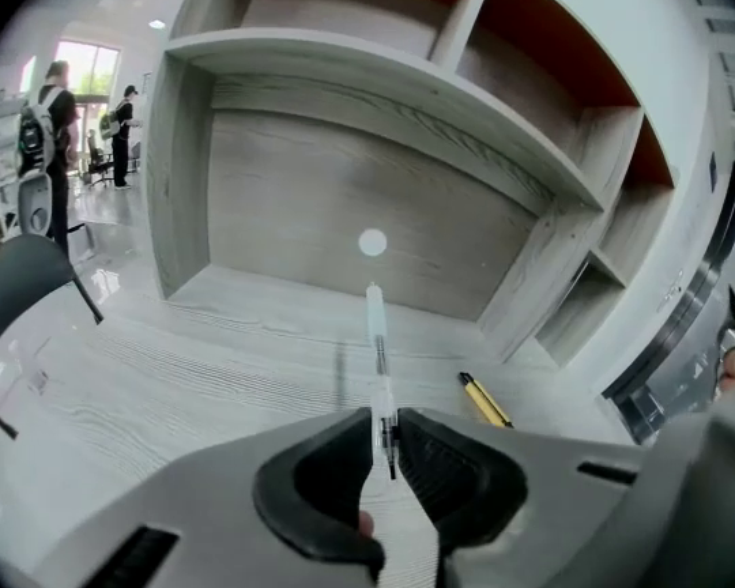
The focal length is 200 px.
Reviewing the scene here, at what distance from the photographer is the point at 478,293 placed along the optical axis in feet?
1.381

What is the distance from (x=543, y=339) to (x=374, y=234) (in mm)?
569

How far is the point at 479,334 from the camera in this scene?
424 millimetres

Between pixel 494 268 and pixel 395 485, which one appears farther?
pixel 494 268

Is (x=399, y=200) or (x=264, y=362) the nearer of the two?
(x=264, y=362)

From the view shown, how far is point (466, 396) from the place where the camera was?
0.260m

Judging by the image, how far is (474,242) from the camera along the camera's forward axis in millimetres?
363

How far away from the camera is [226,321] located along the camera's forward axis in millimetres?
263

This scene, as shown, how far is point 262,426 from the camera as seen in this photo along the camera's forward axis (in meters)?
0.168

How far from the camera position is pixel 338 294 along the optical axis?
40.0 cm

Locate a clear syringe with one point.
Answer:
(380, 340)

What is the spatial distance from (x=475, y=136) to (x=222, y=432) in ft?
1.577

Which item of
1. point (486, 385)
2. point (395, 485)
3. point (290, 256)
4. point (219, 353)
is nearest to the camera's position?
point (395, 485)

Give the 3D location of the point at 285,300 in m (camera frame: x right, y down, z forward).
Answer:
(-0.140, 0.009, 0.340)

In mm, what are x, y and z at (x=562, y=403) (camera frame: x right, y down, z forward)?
(406, 223, 285)

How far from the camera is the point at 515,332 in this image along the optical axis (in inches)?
13.37

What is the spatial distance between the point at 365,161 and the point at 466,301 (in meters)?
0.346

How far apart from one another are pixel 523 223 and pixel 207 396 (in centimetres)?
56.2
